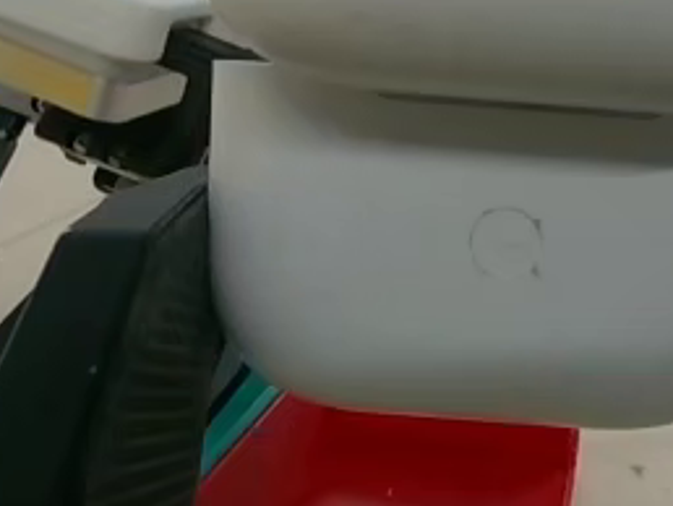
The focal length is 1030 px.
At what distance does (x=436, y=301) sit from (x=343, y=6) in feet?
0.09

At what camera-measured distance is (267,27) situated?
7.7 centimetres

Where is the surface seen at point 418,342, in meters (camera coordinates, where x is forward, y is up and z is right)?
(0.087, -0.007, 0.007)

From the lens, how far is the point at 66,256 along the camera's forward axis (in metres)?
0.08

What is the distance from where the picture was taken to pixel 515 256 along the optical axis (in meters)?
0.09

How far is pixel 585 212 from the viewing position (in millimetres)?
84

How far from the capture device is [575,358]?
3.34 inches

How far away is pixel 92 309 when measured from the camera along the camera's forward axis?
0.07 metres

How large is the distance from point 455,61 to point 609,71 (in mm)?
11

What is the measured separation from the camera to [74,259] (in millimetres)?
79

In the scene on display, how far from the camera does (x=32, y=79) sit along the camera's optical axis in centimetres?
20.3

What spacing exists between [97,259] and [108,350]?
11 millimetres

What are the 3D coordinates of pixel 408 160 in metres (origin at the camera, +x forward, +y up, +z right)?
(0.085, 0.008, 0.006)

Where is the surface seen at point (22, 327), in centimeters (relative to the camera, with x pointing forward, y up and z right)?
(7.2, -0.5, -2.1)

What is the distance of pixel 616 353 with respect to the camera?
0.08 m

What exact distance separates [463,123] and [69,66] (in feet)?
0.43
